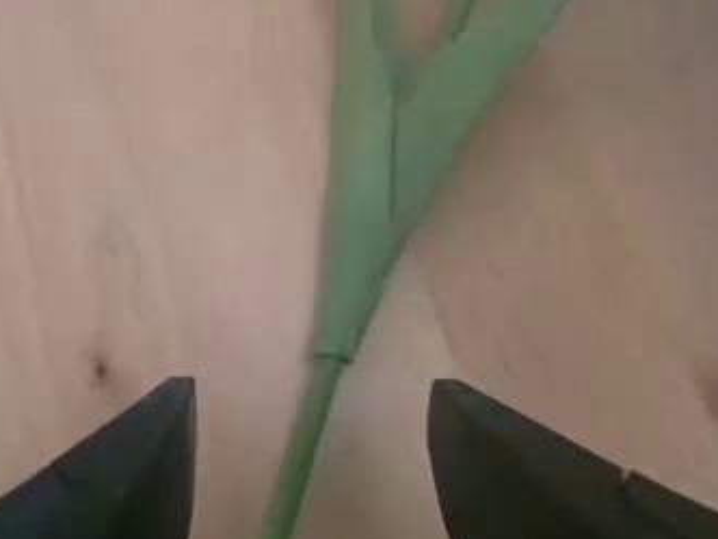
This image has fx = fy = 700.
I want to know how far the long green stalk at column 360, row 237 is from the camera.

Roughly 13.7 centimeters.

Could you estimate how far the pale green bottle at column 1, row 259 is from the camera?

I can't answer that: there isn't a pale green bottle in the photo.

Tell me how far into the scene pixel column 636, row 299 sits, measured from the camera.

Maybe 15.2 centimeters.

